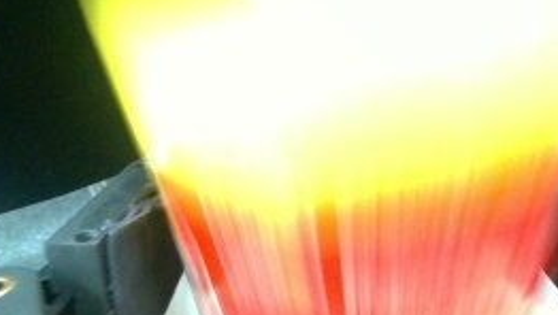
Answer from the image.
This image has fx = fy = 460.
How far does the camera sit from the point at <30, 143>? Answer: 957 mm
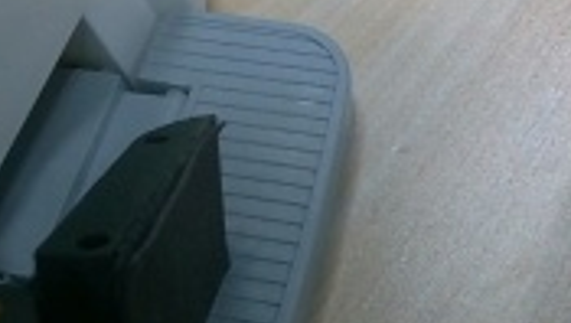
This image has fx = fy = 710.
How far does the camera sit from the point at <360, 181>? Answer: 125 mm
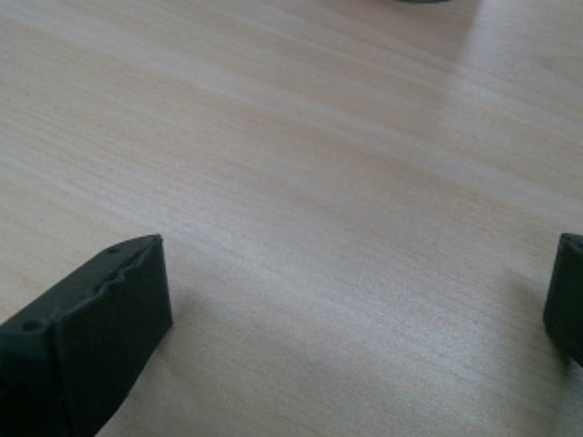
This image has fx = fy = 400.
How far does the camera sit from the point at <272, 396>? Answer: 95 mm
